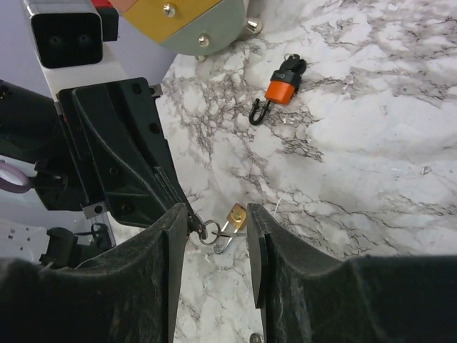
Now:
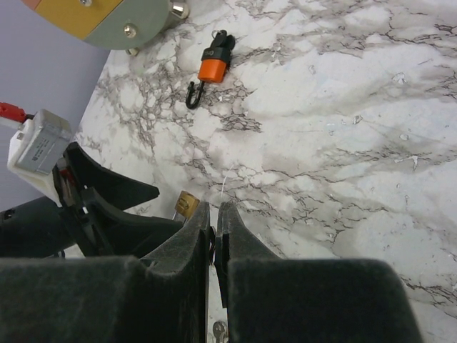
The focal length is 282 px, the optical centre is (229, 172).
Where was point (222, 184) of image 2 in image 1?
[276, 204]
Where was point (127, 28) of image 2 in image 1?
[201, 38]
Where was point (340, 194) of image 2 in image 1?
[396, 240]
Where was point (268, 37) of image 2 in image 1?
[342, 68]
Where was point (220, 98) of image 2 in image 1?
[284, 120]
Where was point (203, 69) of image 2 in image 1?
[271, 90]
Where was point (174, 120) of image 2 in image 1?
[235, 132]
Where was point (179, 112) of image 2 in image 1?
[241, 125]
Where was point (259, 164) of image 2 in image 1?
[316, 193]
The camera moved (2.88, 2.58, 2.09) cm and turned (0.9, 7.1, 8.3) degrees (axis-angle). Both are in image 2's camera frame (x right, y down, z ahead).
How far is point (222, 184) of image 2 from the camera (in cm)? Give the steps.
Same point in image 1: (276, 204)
Lens distortion: small
Without the rotation = (276, 204) rotated by (-0.9, -7.1, -8.3) degrees = (245, 203)
Shift in x = 245 − 222 = 23 px
Pixels from centre = 245 − 229 = 16 px
Depth = (focal length × move right − pixels from centre × move ahead) / shift = (282 × 2.88 − 16 × 2.09) / 23 = (812.16 − 33.44) / 23 = 778.72 / 23 = 33.9 cm
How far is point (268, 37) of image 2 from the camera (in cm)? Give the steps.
Same point in image 1: (342, 68)
Lens distortion: small
Without the rotation = (342, 68) rotated by (-0.9, -7.1, -8.3) degrees = (288, 65)
Shift in y = 65 − 37 = 28 px
Pixels from centre = 65 − 172 = -107 px
Depth = (focal length × move down − pixels from centre × move ahead) / shift = (282 × 2.58 − (-107) × 2.09) / 28 = (727.56 − (-223.63)) / 28 = 951.19 / 28 = 34.0 cm
